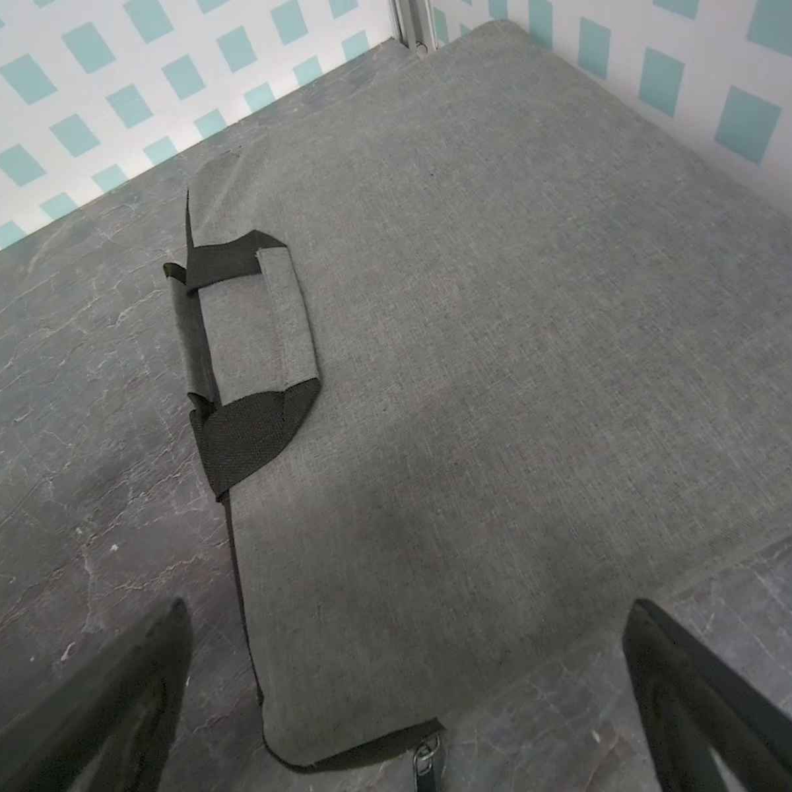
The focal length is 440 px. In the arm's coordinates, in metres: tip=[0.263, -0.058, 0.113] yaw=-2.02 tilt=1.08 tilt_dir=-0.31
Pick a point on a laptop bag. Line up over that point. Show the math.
Laptop bag: at (540, 344)
Where the gripper would land: (461, 667)
Offset right in the image ~ 0.044 m
Offset up in the image ~ 0.118 m
Image right, in the arm's axes = (cos(yaw), sin(yaw)) = (cos(-2.02), sin(-2.02)) = (-0.434, -0.901)
Image up, in the arm's axes = (-sin(yaw), cos(yaw)) = (0.901, -0.434)
Move = offset right * image right + offset up * image up = 0.044 * (-0.434, -0.901) + 0.118 * (0.901, -0.434) = (0.087, -0.091) m
New position = tip + move = (0.263, -0.058) + (0.087, -0.091) = (0.350, -0.149) m
Length of the move = sqrt(0.087**2 + (-0.091)**2) = 0.126 m
Lined up to begin with (within 0.02 m)? 0.126 >= 0.02, so no
